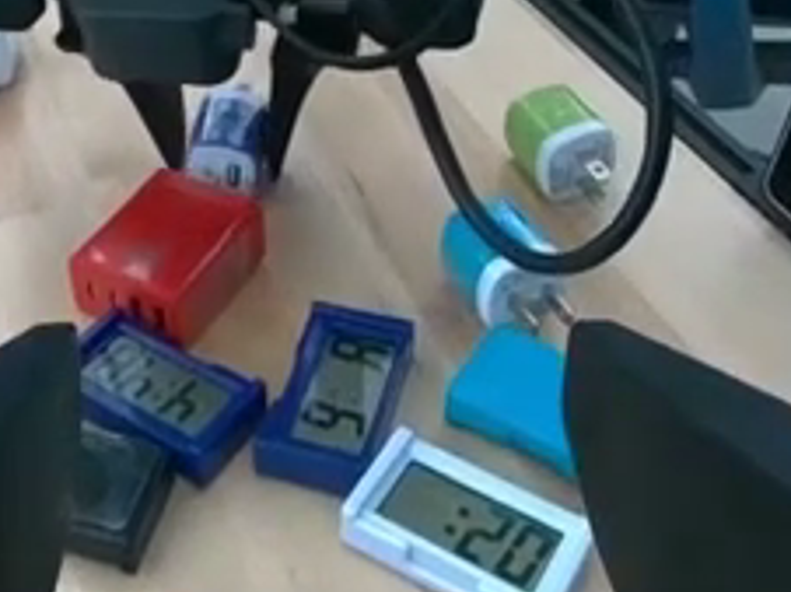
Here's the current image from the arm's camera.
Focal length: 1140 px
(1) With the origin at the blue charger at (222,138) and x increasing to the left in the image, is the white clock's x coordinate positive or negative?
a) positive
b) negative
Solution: b) negative
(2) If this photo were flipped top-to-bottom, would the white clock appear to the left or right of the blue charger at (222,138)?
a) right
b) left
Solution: a) right
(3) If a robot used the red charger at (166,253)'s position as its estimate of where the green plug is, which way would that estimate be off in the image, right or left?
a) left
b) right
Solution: a) left
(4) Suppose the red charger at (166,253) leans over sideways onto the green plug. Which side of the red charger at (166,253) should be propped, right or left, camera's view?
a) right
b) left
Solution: a) right
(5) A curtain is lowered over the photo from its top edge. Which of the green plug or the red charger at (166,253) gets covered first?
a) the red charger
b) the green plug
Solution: b) the green plug
